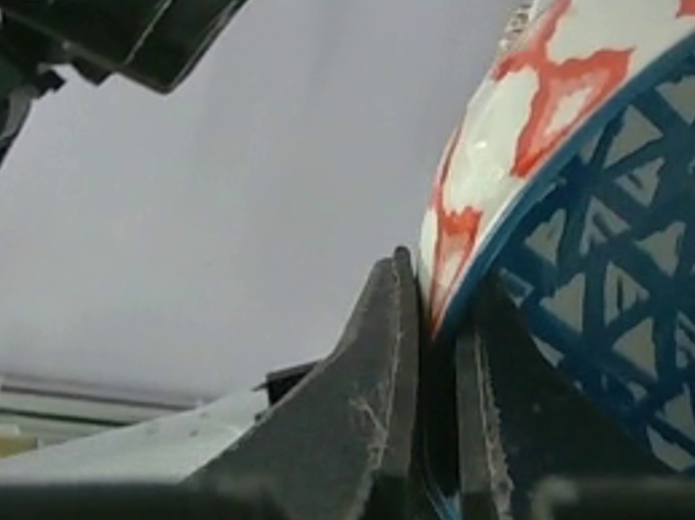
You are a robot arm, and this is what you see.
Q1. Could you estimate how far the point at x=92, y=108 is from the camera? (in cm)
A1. Maybe 84.7 centimetres.

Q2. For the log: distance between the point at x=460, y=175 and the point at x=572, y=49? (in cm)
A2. About 2.0 centimetres apart.

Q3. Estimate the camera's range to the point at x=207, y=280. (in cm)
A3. I'd estimate 94.5 centimetres.

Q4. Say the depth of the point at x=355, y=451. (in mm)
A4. Maybe 85 millimetres.

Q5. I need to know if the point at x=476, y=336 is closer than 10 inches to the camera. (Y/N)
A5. Y.

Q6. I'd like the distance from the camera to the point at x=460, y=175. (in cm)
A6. Approximately 12.4 centimetres.

